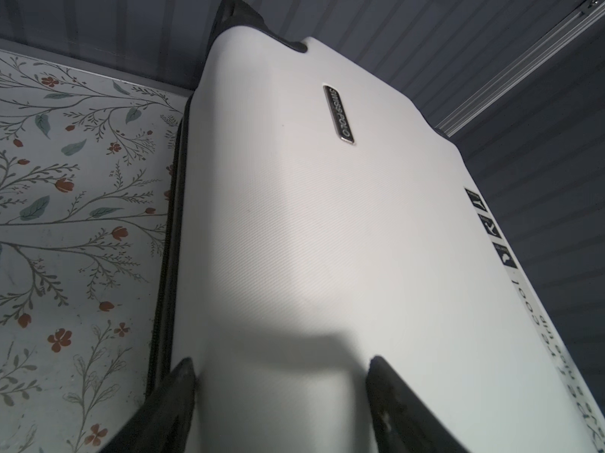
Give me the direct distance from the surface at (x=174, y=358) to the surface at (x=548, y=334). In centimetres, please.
about 27.5 cm
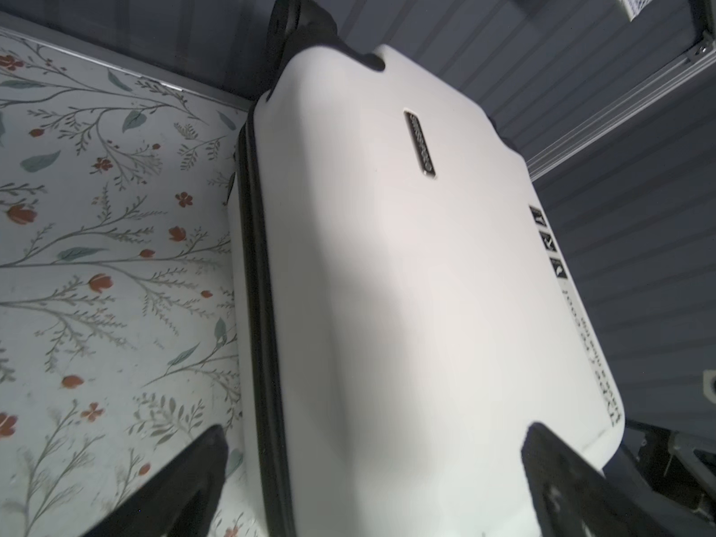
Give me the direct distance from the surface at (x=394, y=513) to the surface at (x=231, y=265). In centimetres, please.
about 27.7 cm
